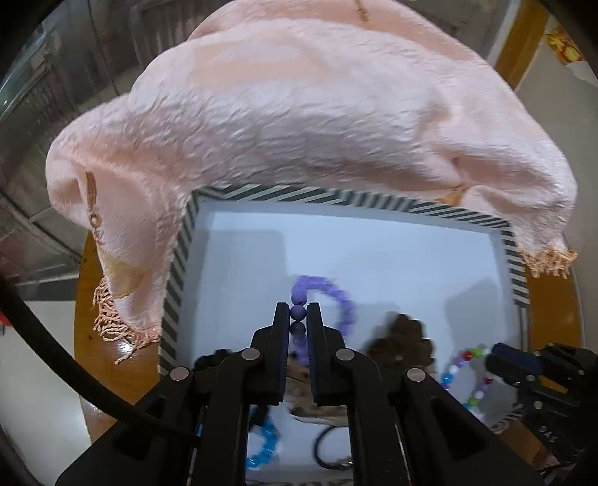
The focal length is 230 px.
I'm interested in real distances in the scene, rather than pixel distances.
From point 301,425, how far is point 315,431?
0.041ft

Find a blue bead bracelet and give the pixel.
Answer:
(268,445)

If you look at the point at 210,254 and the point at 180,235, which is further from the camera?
the point at 210,254

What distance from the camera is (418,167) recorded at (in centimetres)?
16.1

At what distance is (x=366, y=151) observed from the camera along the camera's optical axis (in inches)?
5.67

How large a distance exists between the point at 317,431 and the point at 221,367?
0.404ft

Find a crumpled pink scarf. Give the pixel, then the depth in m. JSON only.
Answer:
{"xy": [299, 112], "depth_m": 0.117}

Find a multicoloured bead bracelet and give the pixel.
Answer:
[458, 364]

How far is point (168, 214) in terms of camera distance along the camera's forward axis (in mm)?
163

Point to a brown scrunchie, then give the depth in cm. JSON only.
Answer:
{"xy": [405, 337], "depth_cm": 14.7}

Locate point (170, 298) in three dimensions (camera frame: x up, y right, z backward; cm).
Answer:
(-3.1, -8.6, -13.2)

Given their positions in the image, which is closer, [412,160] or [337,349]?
[337,349]

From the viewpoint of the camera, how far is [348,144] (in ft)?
0.454

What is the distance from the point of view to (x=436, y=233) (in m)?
0.202

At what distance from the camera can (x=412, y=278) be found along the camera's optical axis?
7.24 inches

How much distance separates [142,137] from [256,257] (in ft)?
0.421

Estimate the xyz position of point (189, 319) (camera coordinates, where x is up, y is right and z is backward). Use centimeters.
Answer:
(-5.2, -8.3, -15.3)

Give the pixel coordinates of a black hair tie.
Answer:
[329,452]

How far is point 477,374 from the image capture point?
0.498 ft

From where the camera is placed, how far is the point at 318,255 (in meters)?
0.185

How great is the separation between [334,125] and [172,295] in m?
0.152

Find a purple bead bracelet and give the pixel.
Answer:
(345, 302)

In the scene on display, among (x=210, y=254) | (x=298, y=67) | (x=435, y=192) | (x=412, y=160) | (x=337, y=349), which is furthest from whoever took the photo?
(x=435, y=192)
